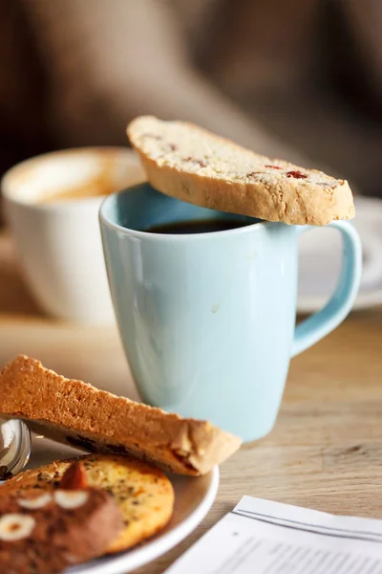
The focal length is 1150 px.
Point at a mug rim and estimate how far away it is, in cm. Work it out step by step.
Location: (177, 235)
Edges: (98, 216), (291, 226)
Apparent size = sqrt((291 - 98)^2 + (226 - 216)^2) = 193 px
Actual size ≈ 8.1 cm
Distance from the camera = focal length * actual size / apparent size = 1150 * 8.1 / 193 = 48.3 cm
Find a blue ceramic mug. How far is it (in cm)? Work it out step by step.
Location: (213, 308)
Edges: (102, 209), (286, 373)
Apparent size = sqrt((286 - 102)^2 + (373 - 209)^2) = 246 px
Actual size ≈ 10.7 cm
Distance from the camera = focal length * actual size / apparent size = 1150 * 10.7 / 246 = 50.0 cm
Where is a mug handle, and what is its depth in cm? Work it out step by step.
Location: (339, 295)
Edges: (294, 356), (355, 230)
Apparent size = sqrt((355 - 294)^2 + (356 - 230)^2) = 140 px
Actual size ≈ 6.5 cm
Distance from the camera = focal length * actual size / apparent size = 1150 * 6.5 / 140 = 53.4 cm
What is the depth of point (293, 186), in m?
0.463
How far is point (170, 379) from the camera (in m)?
0.506
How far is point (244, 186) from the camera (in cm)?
46.7
